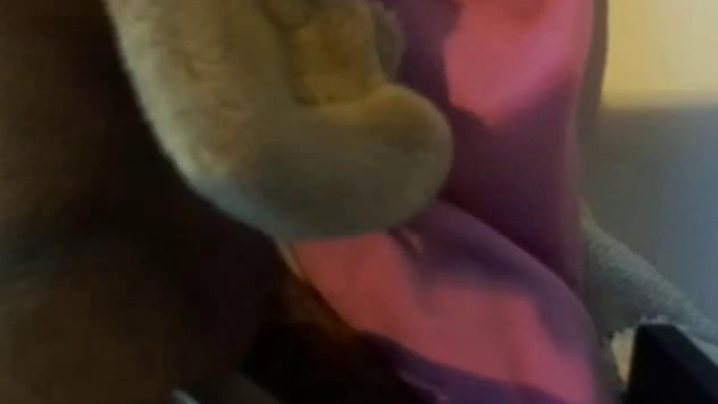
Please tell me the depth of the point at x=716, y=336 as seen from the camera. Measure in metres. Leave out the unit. 0.176
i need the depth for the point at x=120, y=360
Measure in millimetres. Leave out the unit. 118
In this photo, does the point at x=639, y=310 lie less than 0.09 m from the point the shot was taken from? no
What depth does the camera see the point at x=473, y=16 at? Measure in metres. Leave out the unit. 0.145
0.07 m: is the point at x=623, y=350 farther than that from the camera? yes
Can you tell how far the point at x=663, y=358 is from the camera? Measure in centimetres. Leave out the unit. 15.0
